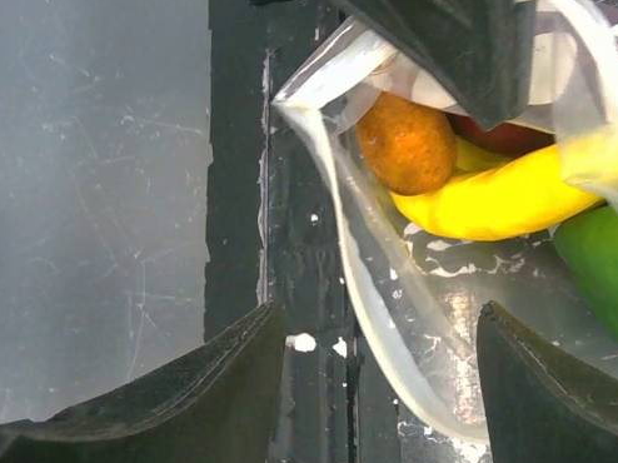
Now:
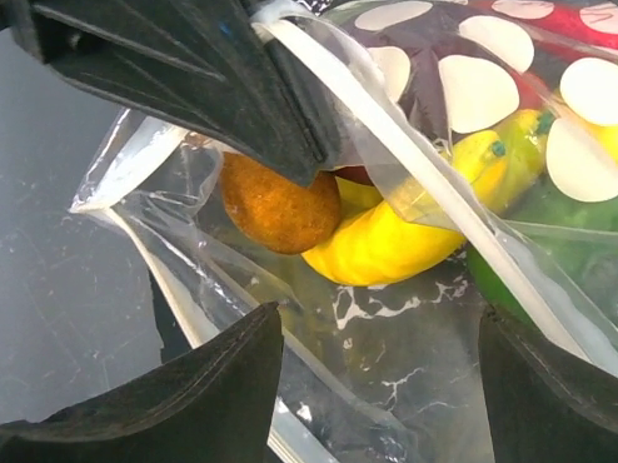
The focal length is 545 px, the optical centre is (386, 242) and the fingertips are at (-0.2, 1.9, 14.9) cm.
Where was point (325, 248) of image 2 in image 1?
[433, 196]
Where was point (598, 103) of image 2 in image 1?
out of view
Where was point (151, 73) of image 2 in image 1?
[391, 0]
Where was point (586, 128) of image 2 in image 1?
out of view
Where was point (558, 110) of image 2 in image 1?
out of view
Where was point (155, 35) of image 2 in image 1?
out of view
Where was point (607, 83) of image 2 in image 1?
out of view
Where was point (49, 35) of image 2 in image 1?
out of view
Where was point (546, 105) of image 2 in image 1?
out of view
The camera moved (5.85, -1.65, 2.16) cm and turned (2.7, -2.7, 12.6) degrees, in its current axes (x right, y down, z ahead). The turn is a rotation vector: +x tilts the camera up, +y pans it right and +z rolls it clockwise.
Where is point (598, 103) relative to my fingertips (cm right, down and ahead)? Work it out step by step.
Match in image 1: out of view, so can't triangulate
Depth by eye ≈ 18.7 cm
Right of the camera = (x - centre x) × depth / focal length = (598 - 386) × 18.7 / 545 = 7.3 cm
Down from the camera = (y - centre y) × depth / focal length = (103 - 242) × 18.7 / 545 = -4.8 cm
Offset = (right, down, depth) - fingertips = (7.3, -4.8, 18.7) - (-0.2, 1.9, 14.9) = (7.5, -6.7, 3.8) cm
Would closing now pinch that exact spot? no
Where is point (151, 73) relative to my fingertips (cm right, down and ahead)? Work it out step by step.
Match in image 1: (391, 0)
Lens distortion: small
Corrected for the turn = (391, 0) rotated by (-2.7, 2.7, -12.6) degrees = (367, 32)
Shift in x = 367 - 151 = 216 px
Pixels from centre = 367 - 386 = -19 px
Depth = (focal length × move right - pixels from centre × move ahead) / shift = (545 × 5.85 - (-19) × 2.16) / 216 = (3188.25 - (-41.04)) / 216 = 3229.29 / 216 = 15.0 cm
Right of the camera = (x - centre x) × depth / focal length = (151 - 386) × 15.0 / 545 = -6.5 cm
Down from the camera = (y - centre y) × depth / focal length = (73 - 242) × 15.0 / 545 = -4.7 cm
Offset = (right, down, depth) - fingertips = (-6.5, -4.7, 15.0) - (-0.2, 1.9, 14.9) = (-6.3, -6.6, 0.1) cm
Would closing now pinch that exact spot? no
